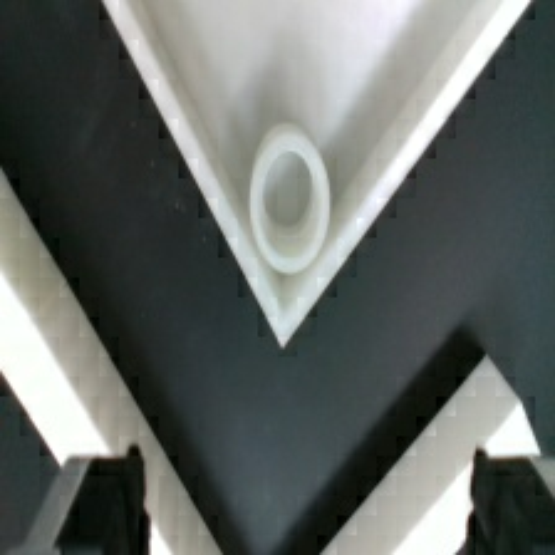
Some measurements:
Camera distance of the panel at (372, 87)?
174 mm
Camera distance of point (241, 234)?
152 mm
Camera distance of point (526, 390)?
206 mm
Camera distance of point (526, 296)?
197 mm
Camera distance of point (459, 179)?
186 mm
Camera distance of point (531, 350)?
202 mm
